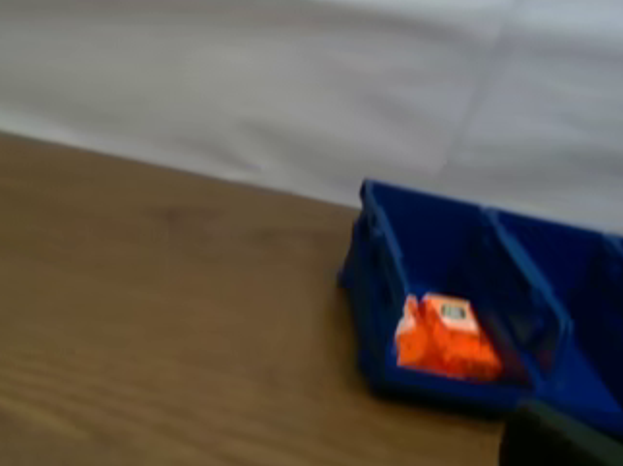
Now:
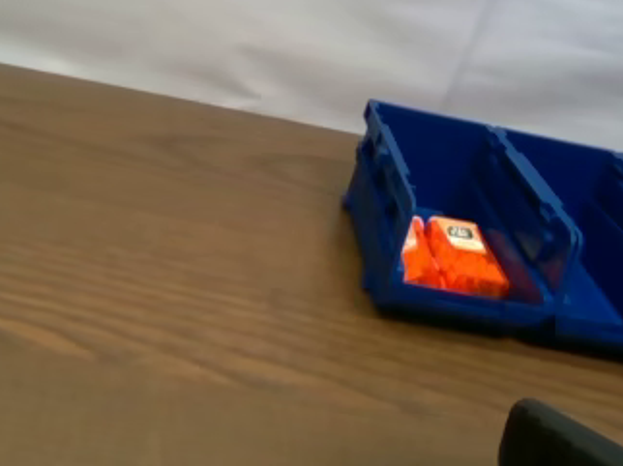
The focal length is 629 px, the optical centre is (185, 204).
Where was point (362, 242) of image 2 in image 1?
[358, 321]
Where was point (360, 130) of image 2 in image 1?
[356, 205]
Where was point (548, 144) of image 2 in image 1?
[540, 225]
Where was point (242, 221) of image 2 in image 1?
[240, 297]
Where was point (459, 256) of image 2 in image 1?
[452, 336]
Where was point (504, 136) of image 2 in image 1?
[495, 217]
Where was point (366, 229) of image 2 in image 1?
[361, 307]
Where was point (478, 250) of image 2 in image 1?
[471, 331]
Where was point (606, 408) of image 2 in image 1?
out of view
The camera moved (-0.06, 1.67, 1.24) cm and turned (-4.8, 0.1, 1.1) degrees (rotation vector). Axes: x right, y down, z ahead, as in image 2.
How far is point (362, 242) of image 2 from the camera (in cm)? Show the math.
In image 1: (358, 321)
Lens distortion: small
With the camera's turn undone = (358, 321) rotated by (4.8, -0.1, -1.1) degrees = (356, 264)
Shift in y = 264 - 242 = 22 px
Pixels from centre = 264 - 204 = 60 px
Depth = (focal length * move down - pixels from centre * move ahead) / shift = (629 * 1.67 - 60 * 1.24) / 22 = (1050.43 - 74.4) / 22 = 976.03 / 22 = 44.4 cm
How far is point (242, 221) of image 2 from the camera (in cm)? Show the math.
In image 1: (240, 297)
Lens distortion: small
With the camera's turn undone = (240, 297) rotated by (4.8, -0.1, -1.1) degrees = (240, 243)
Shift in y = 243 - 221 = 22 px
Pixels from centre = 243 - 204 = 39 px
Depth = (focal length * move down - pixels from centre * move ahead) / shift = (629 * 1.67 - 39 * 1.24) / 22 = (1050.43 - 48.36) / 22 = 1002.07 / 22 = 45.5 cm
